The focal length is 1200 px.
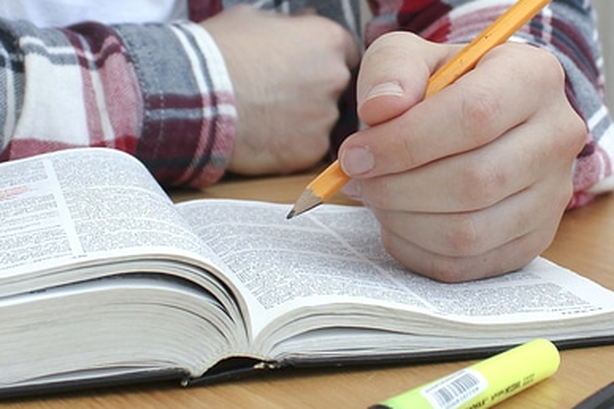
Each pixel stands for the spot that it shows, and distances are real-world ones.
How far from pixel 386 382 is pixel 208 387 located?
2.7 inches

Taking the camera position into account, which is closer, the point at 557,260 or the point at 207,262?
the point at 207,262

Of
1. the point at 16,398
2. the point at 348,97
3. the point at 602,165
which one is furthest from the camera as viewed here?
the point at 348,97

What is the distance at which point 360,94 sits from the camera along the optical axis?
58cm

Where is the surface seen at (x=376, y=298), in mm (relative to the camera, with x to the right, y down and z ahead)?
(29, 39, 497)

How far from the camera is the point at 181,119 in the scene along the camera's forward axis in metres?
0.79

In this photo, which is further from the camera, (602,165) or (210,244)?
(602,165)

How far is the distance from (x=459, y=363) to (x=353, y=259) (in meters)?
0.13

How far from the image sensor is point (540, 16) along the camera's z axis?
32.0 inches

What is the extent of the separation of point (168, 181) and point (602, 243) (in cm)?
30

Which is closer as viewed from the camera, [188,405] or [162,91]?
[188,405]

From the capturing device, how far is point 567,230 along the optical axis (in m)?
0.71

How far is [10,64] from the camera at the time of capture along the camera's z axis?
2.51 feet

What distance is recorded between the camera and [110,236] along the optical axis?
478 millimetres

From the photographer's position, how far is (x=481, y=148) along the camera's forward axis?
0.58 metres

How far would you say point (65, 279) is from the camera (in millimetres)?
449

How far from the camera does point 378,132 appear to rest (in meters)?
0.57

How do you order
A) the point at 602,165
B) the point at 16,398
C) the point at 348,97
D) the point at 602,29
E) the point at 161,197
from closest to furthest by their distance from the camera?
the point at 16,398 < the point at 161,197 < the point at 602,165 < the point at 348,97 < the point at 602,29

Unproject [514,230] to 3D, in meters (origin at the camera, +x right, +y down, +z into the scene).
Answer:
(0.10, 0.01, 0.59)

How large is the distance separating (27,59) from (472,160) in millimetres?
328

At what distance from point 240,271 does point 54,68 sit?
289mm

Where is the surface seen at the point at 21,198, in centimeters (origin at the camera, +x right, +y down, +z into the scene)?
(-13, 0, 55)

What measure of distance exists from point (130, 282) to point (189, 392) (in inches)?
1.9
